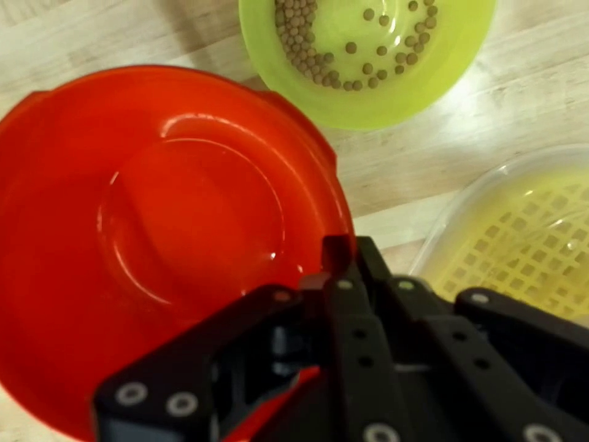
Estimate the extra distance from the camera to the yellow-green bowl at (x=369, y=107) compared with pixel (x=55, y=414). Use millimetres. No need to be exact.
Answer: 86 millimeters
Depth to pixel (x=136, y=409), please. Use millimetres. No need to be exact.
Answer: 80 millimeters
Report the depth value at pixel (x=293, y=268). Use millimetres. No need to be exact.
Answer: 212 millimeters
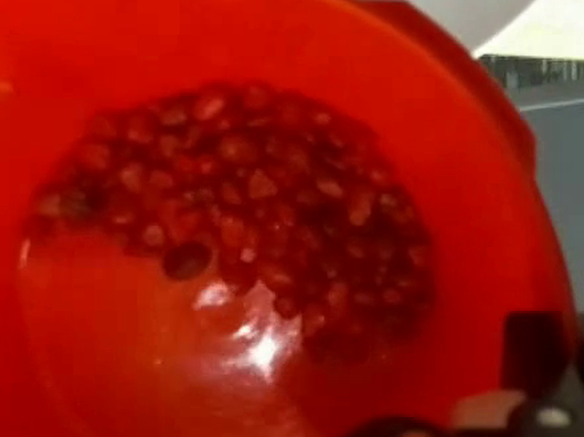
Depth to pixel (x=262, y=266), please. Use millimetres. No need to be exact.
Answer: 207 millimeters
Report the depth value at pixel (x=240, y=144). Use millimetres. No need to be exact.
Answer: 201 millimeters
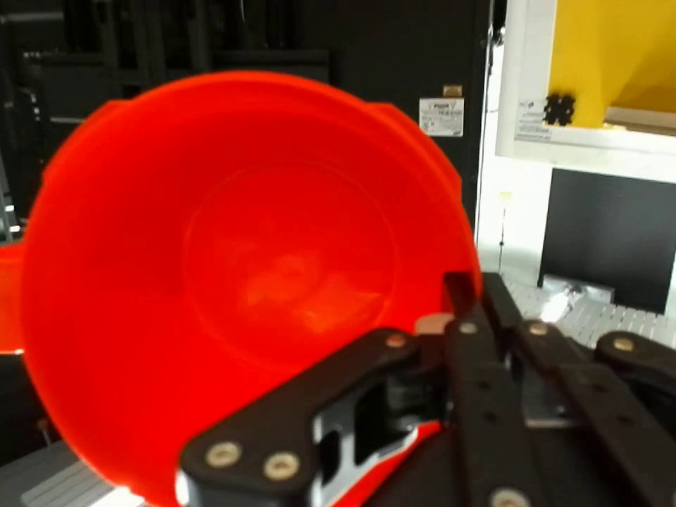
Depth to the orange bowl at (x=271, y=232), please. Use millimetres. No need to be exact.
Answer: 215 millimeters
Report the depth value at pixel (x=508, y=237). Use millimetres. No need to be exact.
Answer: 6448 millimeters
